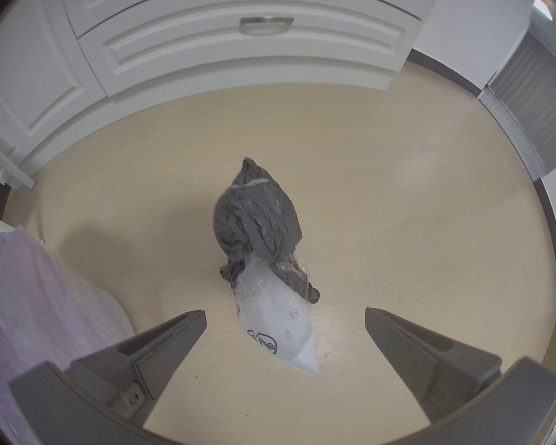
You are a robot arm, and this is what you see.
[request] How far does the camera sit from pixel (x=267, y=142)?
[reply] I'd say 31.1 centimetres.
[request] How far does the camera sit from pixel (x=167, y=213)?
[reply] I'd say 25.2 centimetres.
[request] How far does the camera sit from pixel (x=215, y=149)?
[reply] I'd say 30.1 centimetres.
